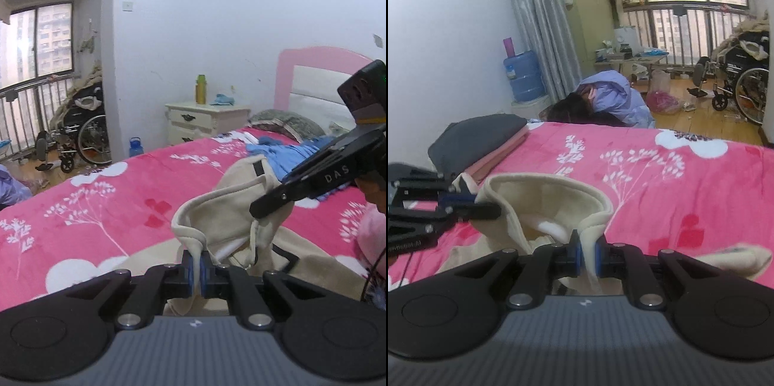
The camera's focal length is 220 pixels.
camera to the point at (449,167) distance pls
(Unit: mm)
546 millimetres
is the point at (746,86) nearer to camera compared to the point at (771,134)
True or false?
false
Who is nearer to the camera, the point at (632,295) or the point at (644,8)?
the point at (632,295)
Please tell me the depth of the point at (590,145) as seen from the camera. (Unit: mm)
616 millimetres
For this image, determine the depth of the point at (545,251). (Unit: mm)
93 millimetres
